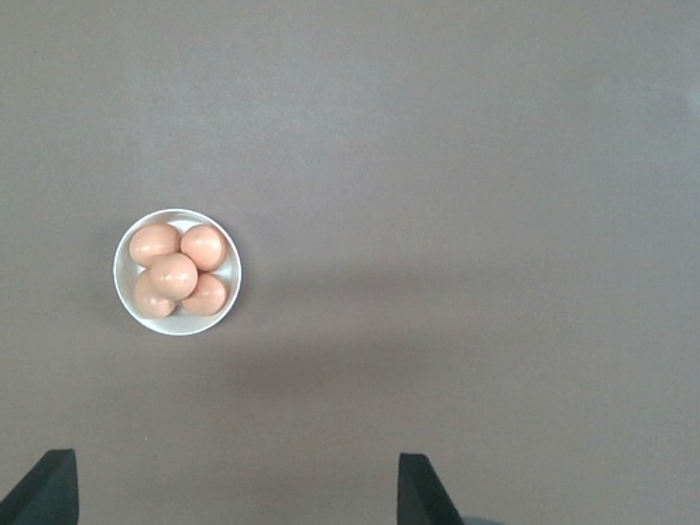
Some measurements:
Hit the bowl @ column 181, row 322 from its left side, as seen in the image: would it move toward the picture's middle? yes
Would the bowl @ column 181, row 322 be cut away before the middle if you cropped the photo bit by bit from its left side? yes
